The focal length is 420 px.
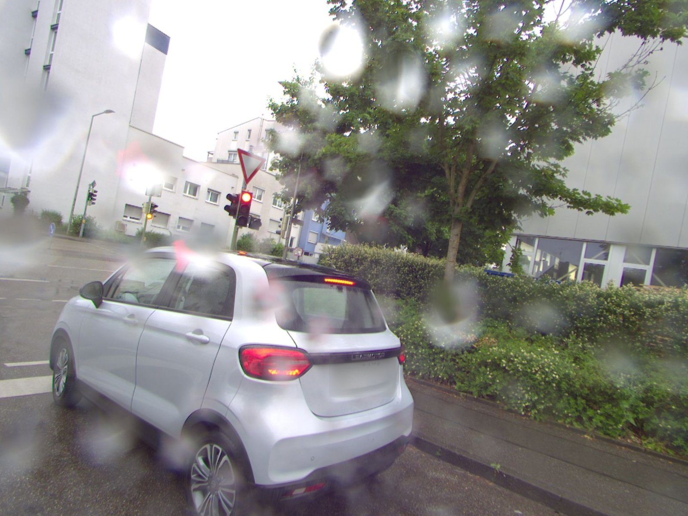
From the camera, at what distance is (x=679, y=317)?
588 cm

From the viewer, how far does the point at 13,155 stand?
30.7 meters

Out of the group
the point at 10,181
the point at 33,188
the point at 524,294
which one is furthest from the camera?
the point at 10,181

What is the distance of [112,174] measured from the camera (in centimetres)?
3294

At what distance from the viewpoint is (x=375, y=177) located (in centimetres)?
937

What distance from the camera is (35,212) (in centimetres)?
2884

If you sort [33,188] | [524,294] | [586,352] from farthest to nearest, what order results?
[33,188]
[524,294]
[586,352]

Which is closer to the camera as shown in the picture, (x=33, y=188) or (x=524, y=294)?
(x=524, y=294)

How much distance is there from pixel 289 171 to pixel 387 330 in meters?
14.7

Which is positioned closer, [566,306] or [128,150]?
[566,306]

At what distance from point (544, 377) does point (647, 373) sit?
56.8 inches

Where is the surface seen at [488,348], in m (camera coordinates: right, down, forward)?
(2.14, 1.29, 6.33)

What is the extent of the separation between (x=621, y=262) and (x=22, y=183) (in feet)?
117

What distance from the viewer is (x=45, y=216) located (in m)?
27.7

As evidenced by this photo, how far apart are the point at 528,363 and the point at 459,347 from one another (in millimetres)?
1130

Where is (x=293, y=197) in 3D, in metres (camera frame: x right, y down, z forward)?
(-2.01, -2.31, 16.91)

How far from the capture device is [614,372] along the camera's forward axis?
18.6ft

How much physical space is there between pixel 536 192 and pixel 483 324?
2.68 metres

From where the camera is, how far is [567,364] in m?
5.45

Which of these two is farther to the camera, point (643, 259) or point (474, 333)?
point (643, 259)

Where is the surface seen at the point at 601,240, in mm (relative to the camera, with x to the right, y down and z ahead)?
(9005, -579, 15133)

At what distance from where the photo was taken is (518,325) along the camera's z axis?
25.6 feet

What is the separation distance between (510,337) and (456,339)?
903 mm
